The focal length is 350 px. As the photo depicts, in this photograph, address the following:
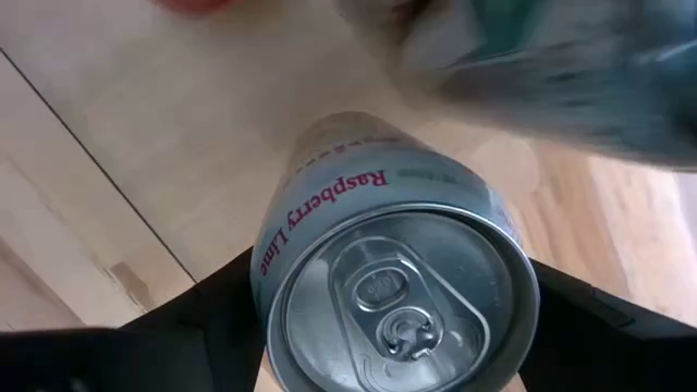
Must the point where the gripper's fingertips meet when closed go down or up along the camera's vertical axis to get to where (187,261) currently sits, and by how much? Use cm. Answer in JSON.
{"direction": "down", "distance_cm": 2.1}

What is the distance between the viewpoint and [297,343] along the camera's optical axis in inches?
3.25

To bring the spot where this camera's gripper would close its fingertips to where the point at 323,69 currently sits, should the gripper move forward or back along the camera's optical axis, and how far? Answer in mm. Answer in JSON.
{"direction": "forward", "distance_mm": 78}

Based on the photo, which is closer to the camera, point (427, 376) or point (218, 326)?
point (218, 326)

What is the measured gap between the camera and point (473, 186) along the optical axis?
80mm

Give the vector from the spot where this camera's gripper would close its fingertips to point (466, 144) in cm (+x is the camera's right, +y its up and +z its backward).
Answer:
(5.4, 4.9, -9.6)

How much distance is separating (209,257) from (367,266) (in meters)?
0.160

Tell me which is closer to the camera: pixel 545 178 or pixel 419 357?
pixel 419 357

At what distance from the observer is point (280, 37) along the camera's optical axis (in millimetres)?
181

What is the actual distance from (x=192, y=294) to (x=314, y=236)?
2.7 cm

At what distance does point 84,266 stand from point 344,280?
25.8cm

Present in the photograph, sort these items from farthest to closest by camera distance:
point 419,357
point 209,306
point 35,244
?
point 35,244 > point 419,357 > point 209,306

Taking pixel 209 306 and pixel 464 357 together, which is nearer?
pixel 209 306

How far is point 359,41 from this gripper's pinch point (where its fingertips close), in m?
0.125

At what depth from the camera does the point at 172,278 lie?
0.846 feet

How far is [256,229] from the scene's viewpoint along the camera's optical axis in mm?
208

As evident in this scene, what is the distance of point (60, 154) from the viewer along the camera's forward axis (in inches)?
8.98

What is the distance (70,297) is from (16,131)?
121 millimetres

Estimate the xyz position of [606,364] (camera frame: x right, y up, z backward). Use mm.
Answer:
(44, -29, -61)

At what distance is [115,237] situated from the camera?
246mm

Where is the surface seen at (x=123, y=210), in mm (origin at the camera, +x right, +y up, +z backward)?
(-160, -10, -241)

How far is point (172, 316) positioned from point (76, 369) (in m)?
0.026

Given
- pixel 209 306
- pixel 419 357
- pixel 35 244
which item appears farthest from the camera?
pixel 35 244

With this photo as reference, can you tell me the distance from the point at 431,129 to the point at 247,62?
0.106 m

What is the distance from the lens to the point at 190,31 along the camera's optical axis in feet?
0.578

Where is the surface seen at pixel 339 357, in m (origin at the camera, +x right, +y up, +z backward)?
(-0.004, -0.039, -0.085)

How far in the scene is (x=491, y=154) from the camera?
253 millimetres
